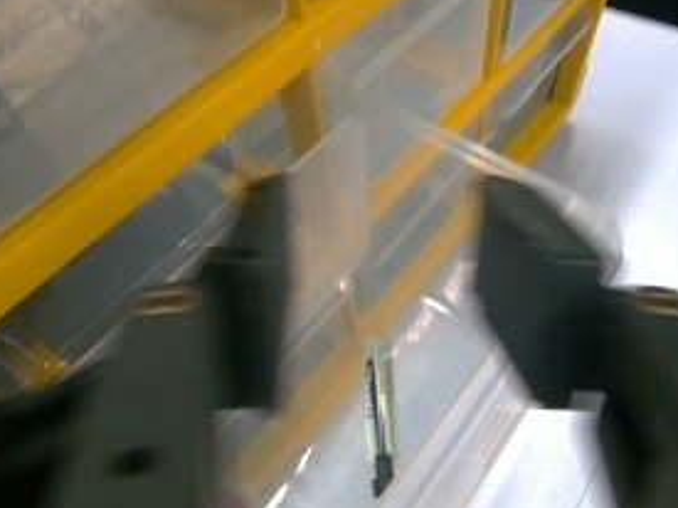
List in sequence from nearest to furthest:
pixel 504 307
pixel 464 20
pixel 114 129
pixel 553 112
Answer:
1. pixel 504 307
2. pixel 114 129
3. pixel 464 20
4. pixel 553 112

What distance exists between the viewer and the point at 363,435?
0.293 metres

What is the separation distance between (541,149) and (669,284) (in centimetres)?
13.0

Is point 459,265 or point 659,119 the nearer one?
point 459,265

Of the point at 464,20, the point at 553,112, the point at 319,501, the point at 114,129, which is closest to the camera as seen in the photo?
the point at 114,129

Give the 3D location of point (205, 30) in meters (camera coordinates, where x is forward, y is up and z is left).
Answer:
(0.131, 0.054, 0.032)

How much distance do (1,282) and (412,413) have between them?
0.233m

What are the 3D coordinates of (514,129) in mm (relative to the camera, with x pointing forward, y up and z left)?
(371, 87, -122)

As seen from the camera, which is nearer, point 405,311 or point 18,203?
point 18,203

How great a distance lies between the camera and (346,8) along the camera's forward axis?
151 mm

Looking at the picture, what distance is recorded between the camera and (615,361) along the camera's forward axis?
77 millimetres

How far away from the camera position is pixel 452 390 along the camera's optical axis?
0.302 metres

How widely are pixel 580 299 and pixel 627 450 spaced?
0.90 inches

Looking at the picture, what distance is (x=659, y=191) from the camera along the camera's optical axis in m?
0.371

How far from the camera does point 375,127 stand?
0.165 metres

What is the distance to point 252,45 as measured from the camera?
138 mm

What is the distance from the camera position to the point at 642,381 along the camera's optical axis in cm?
6.7

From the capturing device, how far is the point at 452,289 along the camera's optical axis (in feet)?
1.115

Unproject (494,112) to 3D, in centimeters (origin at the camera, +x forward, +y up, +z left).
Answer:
(28.3, 7.5, -8.2)

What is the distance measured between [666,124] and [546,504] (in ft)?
1.013

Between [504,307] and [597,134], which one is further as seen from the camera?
[597,134]

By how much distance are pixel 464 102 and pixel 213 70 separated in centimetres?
16.3

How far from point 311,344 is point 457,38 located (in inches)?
6.54
